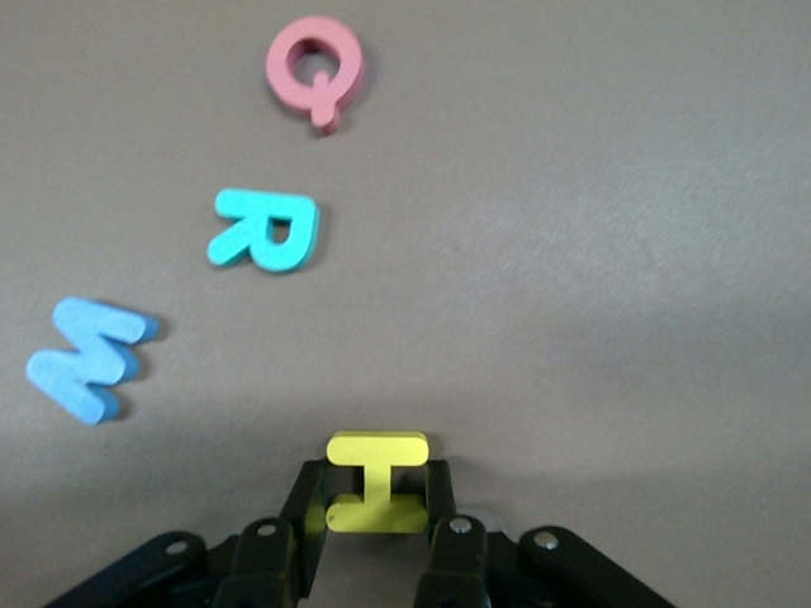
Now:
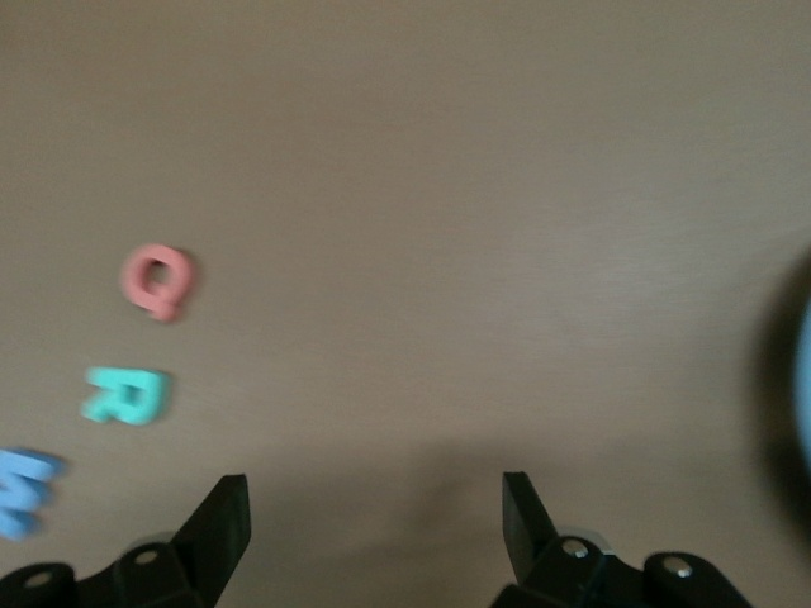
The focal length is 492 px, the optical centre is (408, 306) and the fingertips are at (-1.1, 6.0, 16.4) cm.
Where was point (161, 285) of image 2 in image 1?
[325, 78]
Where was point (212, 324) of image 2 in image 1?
[385, 144]
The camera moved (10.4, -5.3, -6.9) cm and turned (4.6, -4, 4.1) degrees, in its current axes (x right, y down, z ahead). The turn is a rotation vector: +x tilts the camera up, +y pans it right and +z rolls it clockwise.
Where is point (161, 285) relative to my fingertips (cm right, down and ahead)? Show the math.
Match in image 1: (325, 78)
Lens distortion: small
Corrected for the turn = (325, 78) rotated by (-4.6, 4, -4.1) degrees = (348, 131)
Shift in x = 348 − 161 = 187 px
Pixels from centre = 348 − 408 = -60 px
Depth = (focal length × move right − pixels from centre × move ahead) / shift = (492 × 10.4 − (-60) × (-6.9)) / 187 = (5116.8 − 414) / 187 = 4702.8 / 187 = 25.1 cm
Right of the camera = (x − centre x) × depth / focal length = (161 − 408) × 25.1 / 492 = -12.6 cm
Down from the camera = (y − centre y) × depth / focal length = (285 − 306) × 25.1 / 492 = -1.1 cm
Offset = (right, down, depth) − fingertips = (-12.6, -1.1, 25.1) − (-1.1, 6.0, 16.4) = (-11.5, -7.1, 8.7) cm
Between the fingers? no
